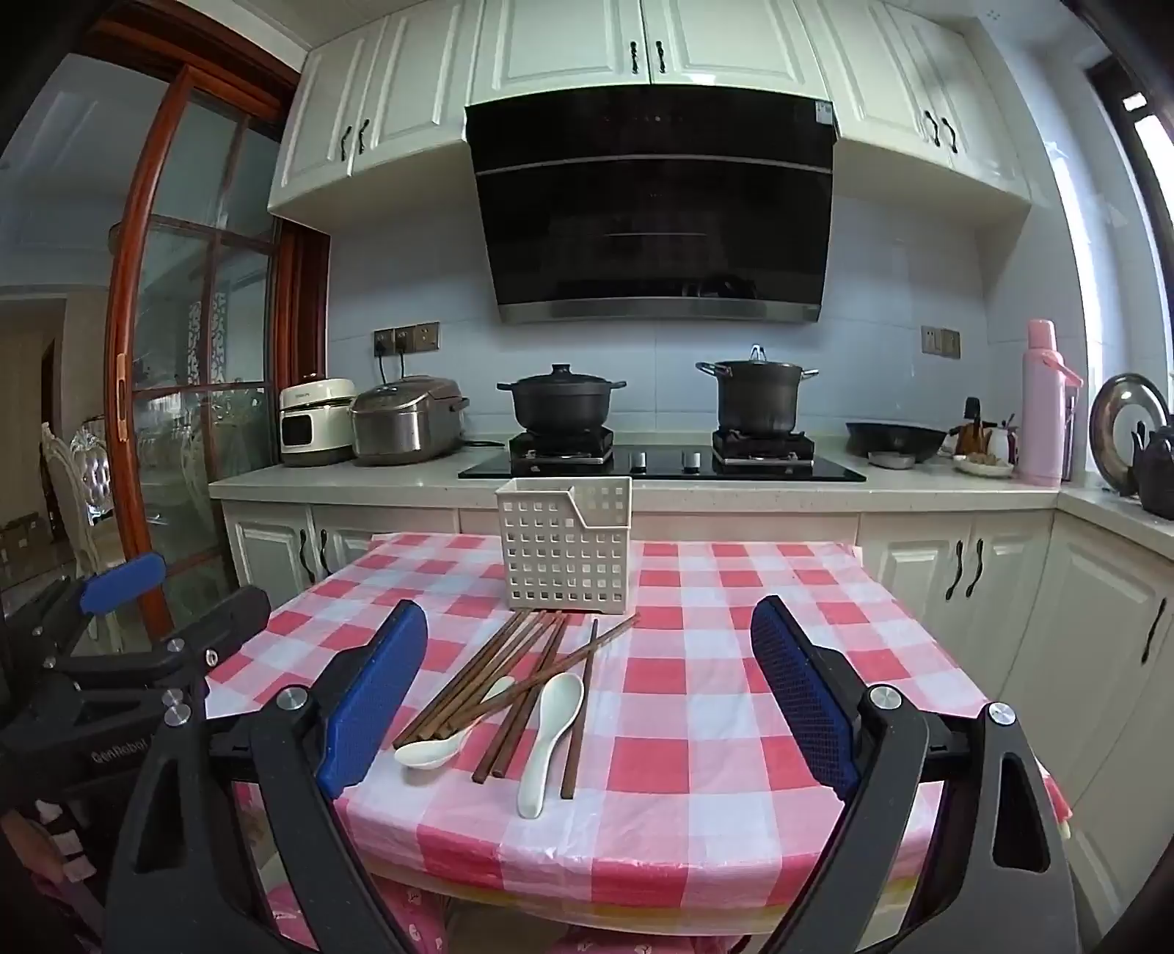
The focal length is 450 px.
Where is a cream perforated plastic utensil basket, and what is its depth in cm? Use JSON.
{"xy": [564, 528], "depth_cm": 49.6}
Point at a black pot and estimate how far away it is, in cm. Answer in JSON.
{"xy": [560, 402], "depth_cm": 96.9}
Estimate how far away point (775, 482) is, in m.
0.767
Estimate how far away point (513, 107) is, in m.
0.807
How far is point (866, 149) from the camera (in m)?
0.756
